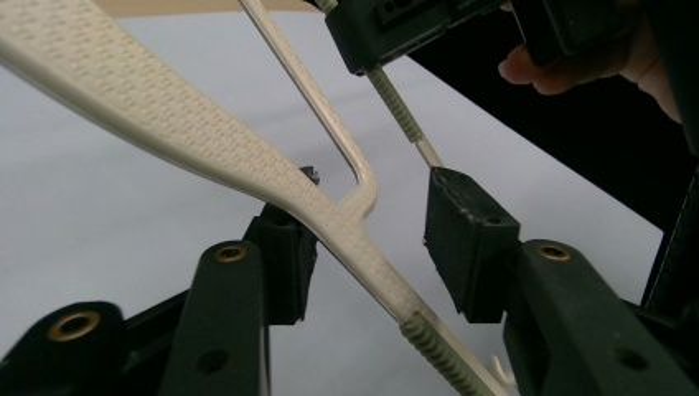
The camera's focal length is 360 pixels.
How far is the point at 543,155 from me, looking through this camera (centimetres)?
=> I'd say 42.7 centimetres.
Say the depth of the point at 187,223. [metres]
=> Close to 0.215 metres.
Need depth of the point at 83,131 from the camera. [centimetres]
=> Somewhere near 23.7 centimetres.
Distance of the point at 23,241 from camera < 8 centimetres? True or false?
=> False
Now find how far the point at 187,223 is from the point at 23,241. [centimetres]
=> ~7.6 centimetres
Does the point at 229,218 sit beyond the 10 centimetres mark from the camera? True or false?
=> True
